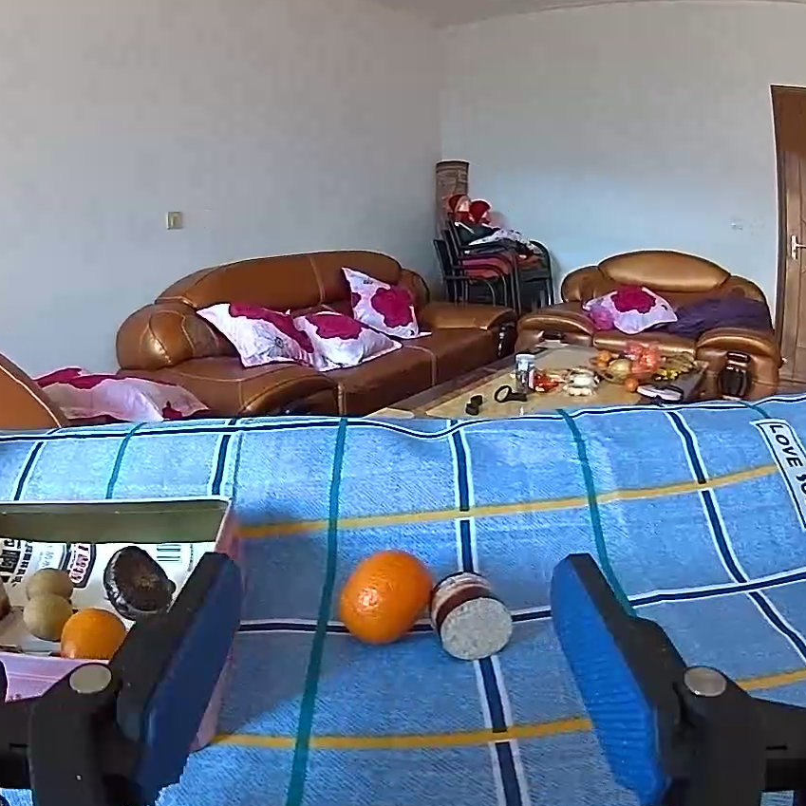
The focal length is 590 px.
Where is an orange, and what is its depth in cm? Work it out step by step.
Pixel: (384, 597)
Edge pixels: (358, 636), (411, 555)
Apparent size = √((411 - 358)² + (636 - 555)²) = 97 px
Real size ≈ 4.5 cm
Distance from the camera = focal length × real size / apparent size = 590 × 4.5 / 97 = 27.4 cm
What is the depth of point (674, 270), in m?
3.381
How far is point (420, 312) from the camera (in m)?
3.529
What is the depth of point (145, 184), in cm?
243.5
